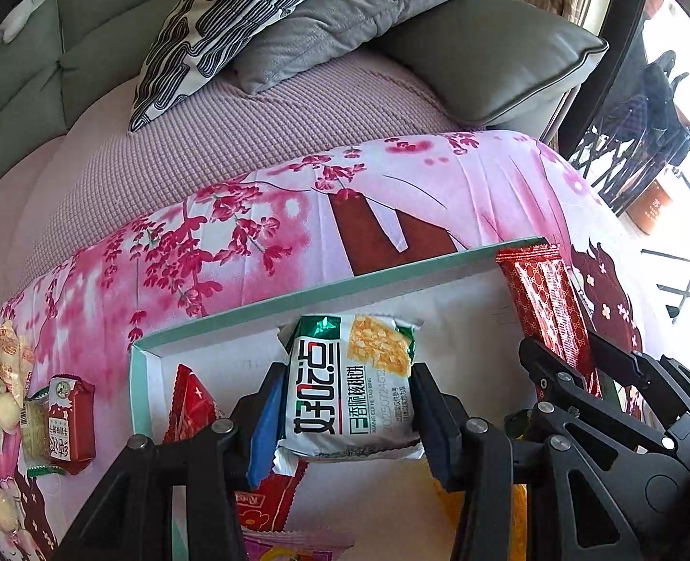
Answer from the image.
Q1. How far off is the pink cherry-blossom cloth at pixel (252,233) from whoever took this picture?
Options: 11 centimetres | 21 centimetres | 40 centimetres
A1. 21 centimetres

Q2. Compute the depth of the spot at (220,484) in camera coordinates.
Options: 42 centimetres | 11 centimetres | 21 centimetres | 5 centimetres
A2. 5 centimetres

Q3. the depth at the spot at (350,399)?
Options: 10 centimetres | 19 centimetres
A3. 10 centimetres

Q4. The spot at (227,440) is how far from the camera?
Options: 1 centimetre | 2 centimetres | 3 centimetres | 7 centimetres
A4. 7 centimetres

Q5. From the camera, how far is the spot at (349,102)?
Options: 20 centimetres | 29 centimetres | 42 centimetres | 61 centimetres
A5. 29 centimetres

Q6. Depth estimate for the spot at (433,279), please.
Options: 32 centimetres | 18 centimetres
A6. 18 centimetres

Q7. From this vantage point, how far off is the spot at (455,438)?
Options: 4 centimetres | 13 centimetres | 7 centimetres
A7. 7 centimetres

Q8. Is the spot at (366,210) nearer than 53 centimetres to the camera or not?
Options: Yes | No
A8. Yes

